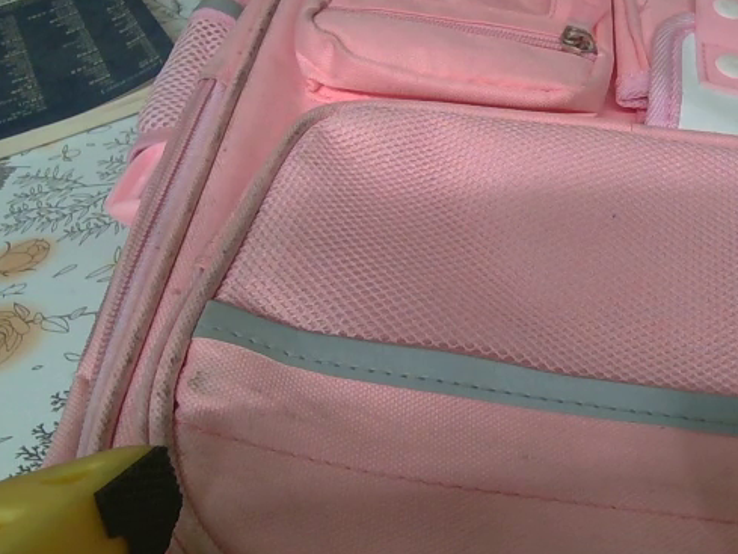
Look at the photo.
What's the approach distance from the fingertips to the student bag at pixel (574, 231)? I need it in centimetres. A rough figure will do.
It's 7 cm.
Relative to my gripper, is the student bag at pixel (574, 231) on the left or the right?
right
